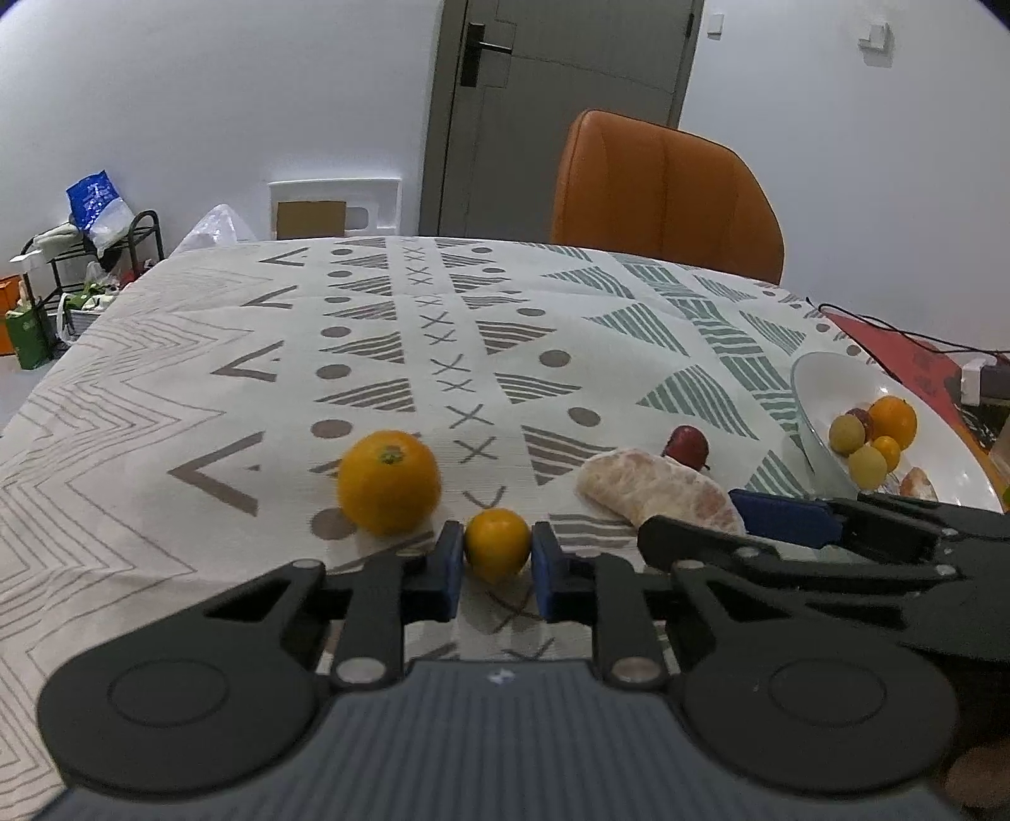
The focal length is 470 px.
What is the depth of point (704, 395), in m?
0.266
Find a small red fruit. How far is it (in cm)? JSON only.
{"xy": [685, 446], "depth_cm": 20.8}
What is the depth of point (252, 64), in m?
1.019
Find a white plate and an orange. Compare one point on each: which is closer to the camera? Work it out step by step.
White plate: at (829, 383), depth ~ 27.2 cm
Orange: at (387, 480), depth ~ 15.6 cm
Depths: 15.6 < 27.2
Closer: orange
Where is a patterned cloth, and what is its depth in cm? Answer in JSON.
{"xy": [170, 463], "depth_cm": 16.9}
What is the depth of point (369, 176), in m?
1.384
